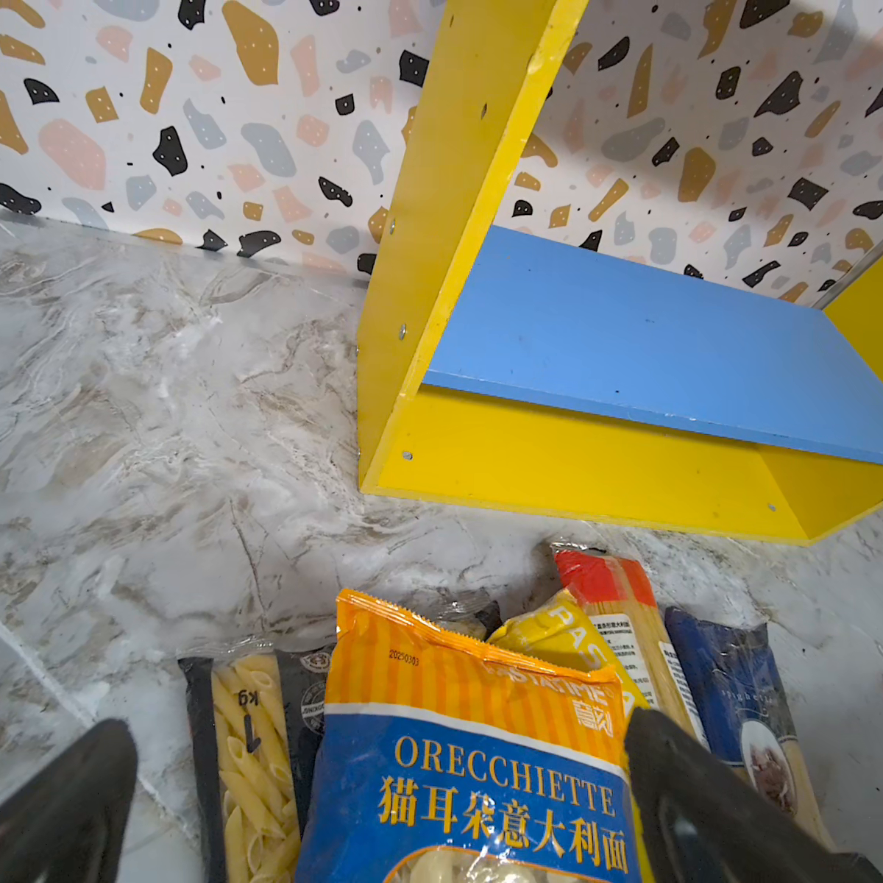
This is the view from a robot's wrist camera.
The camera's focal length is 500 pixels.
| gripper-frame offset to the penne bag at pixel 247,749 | left 70 mm / down 157 mm / forward 114 mm |
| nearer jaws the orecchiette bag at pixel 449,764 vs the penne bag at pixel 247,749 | the orecchiette bag |
